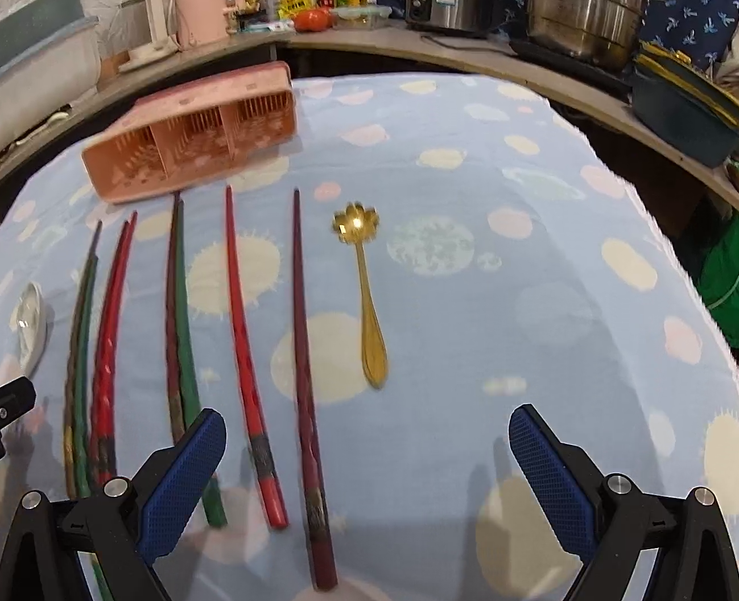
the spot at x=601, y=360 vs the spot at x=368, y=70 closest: the spot at x=601, y=360
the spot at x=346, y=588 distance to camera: 0.097 m
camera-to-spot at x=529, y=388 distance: 0.149 m
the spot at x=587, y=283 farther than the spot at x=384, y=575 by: 0.089 m
